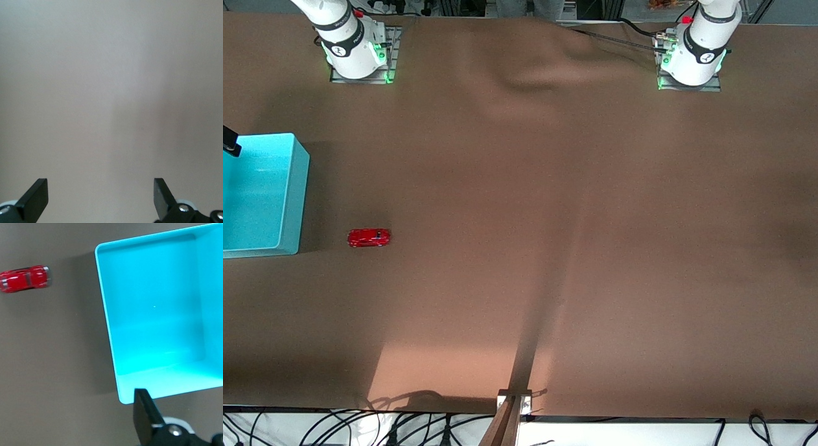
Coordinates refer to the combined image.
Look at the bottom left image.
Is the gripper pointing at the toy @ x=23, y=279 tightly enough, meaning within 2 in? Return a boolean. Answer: false
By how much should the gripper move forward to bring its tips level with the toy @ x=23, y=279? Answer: ~0.317 m
